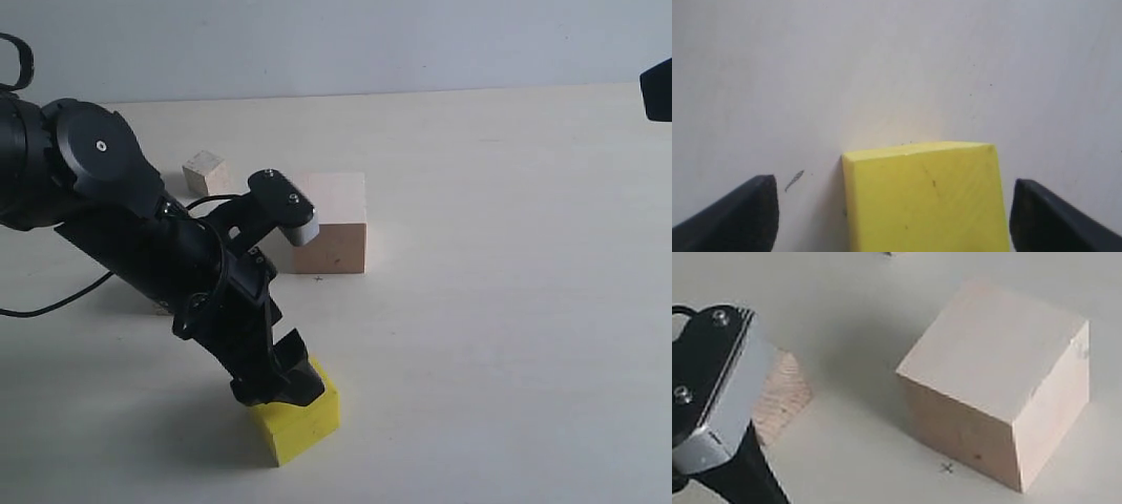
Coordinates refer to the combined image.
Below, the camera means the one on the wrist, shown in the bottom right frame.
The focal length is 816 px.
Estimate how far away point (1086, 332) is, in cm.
46.5
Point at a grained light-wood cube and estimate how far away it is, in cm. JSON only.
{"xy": [785, 393], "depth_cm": 53.9}
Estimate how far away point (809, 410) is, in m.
0.561
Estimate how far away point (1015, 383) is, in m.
0.444
